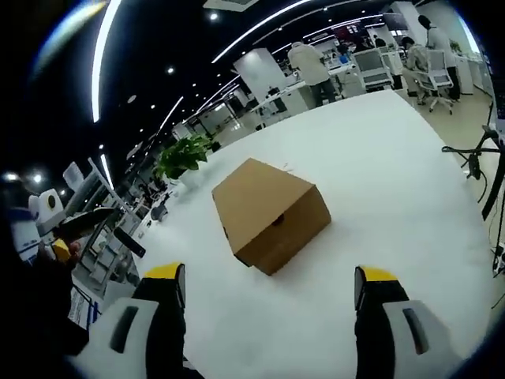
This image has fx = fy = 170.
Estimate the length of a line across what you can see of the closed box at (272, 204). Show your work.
True size ≈ 15.6 cm
Endpoints: (229, 245), (301, 178)
Apparent size = √((301 − 229)² + (245 − 178)²) = 98 px
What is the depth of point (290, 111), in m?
3.06
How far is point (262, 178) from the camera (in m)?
0.34
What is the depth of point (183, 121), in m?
5.68
